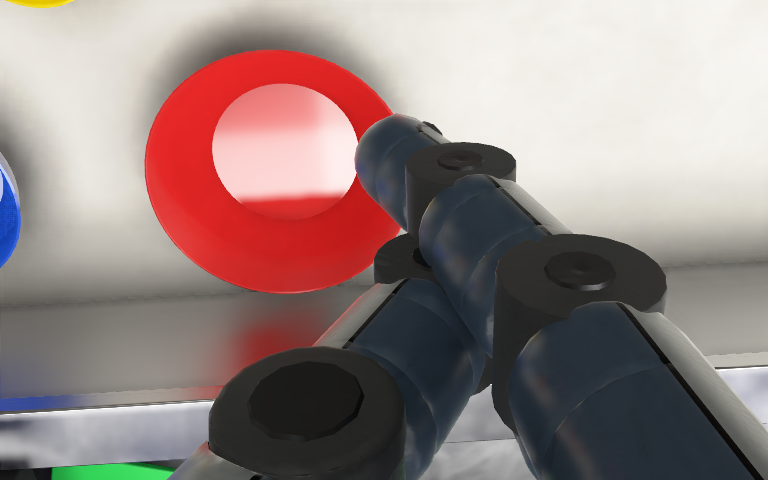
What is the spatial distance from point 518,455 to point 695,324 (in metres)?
0.217

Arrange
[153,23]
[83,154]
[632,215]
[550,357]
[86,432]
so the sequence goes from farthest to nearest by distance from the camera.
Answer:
1. [632,215]
2. [83,154]
3. [153,23]
4. [86,432]
5. [550,357]

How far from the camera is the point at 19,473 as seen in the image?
481 millimetres

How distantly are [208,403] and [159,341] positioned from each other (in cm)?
10.9

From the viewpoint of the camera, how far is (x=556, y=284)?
7.5cm

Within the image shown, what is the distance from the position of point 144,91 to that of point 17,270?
19.0 centimetres

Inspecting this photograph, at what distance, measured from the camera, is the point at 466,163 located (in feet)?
0.343

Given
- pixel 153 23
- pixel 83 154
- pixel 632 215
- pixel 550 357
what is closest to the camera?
pixel 550 357

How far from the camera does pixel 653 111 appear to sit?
0.539 meters

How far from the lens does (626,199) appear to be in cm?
57.3

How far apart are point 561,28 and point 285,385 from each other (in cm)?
47.8

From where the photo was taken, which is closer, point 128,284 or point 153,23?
point 153,23

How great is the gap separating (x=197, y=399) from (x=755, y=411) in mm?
359

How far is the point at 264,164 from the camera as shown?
1.778ft

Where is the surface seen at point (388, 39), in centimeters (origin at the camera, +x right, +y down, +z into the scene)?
(0.3, -13.9, 50.7)

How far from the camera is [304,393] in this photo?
0.252 ft

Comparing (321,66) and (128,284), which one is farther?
(128,284)

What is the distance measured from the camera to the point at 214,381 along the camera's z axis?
50.3 centimetres

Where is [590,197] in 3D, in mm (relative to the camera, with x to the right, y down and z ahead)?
(161, -33, 571)

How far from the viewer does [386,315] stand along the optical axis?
0.090 meters

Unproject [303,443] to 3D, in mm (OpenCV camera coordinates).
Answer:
(-8, 20, 71)

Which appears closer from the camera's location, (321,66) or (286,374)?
(286,374)

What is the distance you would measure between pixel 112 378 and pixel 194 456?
0.478 m
